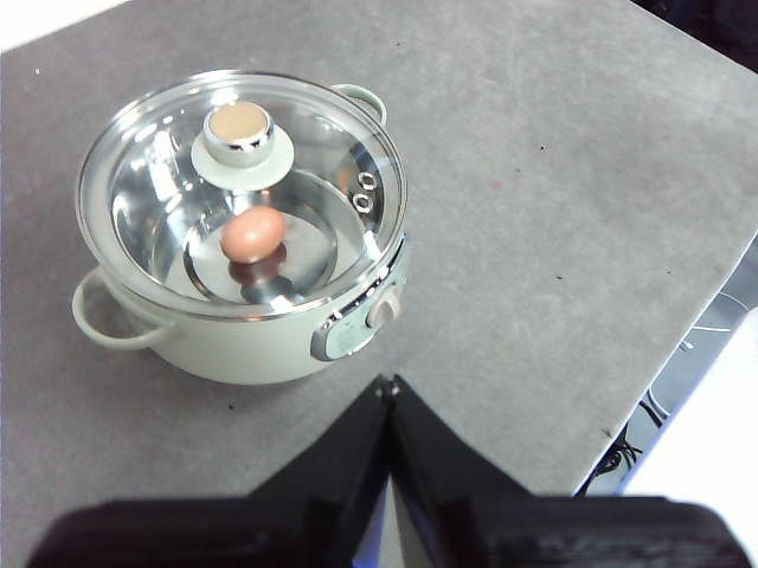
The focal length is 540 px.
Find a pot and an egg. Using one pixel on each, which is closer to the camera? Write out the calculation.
Pot: pixel (255, 349), depth ~ 38.7 cm
Egg: pixel (252, 236), depth ~ 45.6 cm
Comparison: 38.7 < 45.6
Answer: pot
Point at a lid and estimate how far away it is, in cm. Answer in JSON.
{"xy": [154, 201], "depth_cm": 44.0}
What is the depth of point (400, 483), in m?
0.104
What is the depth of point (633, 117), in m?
0.695
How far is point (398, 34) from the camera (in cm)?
73.3
